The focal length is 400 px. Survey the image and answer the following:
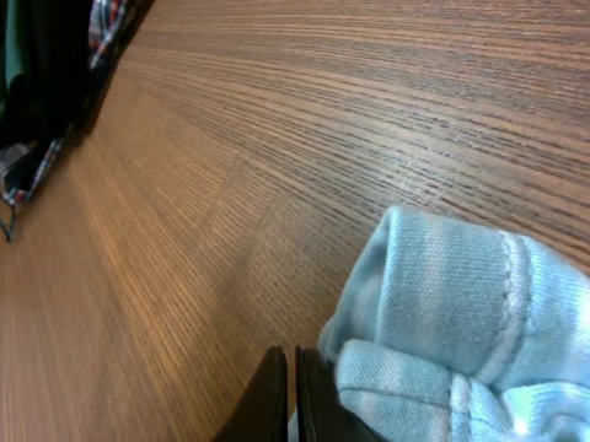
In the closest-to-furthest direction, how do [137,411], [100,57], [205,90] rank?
[137,411] → [205,90] → [100,57]

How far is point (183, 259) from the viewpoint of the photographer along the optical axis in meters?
0.186

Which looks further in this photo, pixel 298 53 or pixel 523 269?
pixel 298 53

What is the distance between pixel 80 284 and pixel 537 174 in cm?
26.2

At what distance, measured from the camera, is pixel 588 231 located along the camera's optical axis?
8.3 centimetres

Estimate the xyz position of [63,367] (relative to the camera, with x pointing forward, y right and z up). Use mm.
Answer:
(238, -138, -88)

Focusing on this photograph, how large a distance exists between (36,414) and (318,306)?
0.223 meters

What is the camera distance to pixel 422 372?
3.35 inches

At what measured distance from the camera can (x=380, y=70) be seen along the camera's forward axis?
13.8cm

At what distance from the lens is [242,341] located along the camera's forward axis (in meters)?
0.143

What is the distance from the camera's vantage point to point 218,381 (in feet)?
0.476

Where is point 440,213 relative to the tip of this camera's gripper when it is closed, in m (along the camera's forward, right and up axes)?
(0.012, 0.038, 0.037)

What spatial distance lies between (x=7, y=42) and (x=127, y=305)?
10.43 inches

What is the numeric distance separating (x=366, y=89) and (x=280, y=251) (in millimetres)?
65

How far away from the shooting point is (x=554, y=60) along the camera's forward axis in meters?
0.099

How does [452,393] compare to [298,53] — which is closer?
[452,393]

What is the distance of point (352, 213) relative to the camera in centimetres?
12.7

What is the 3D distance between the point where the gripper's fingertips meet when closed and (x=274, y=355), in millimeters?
12

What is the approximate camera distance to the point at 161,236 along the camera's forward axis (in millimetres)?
205

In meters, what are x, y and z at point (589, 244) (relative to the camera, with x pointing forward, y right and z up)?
(0.082, 0.062, -0.005)

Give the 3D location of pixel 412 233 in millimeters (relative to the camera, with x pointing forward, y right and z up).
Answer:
(86, 25, -3)

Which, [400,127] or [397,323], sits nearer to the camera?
[397,323]

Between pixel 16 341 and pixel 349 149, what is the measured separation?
0.315 m

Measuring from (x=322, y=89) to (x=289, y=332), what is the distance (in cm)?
9.2

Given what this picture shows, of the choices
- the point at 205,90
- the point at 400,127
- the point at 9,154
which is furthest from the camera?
the point at 9,154

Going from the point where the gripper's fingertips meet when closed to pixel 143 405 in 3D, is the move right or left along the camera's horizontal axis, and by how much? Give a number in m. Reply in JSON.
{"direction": "left", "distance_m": 0.067}

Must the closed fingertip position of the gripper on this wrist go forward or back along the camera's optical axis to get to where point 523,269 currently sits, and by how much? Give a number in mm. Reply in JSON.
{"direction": "back", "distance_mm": 17}
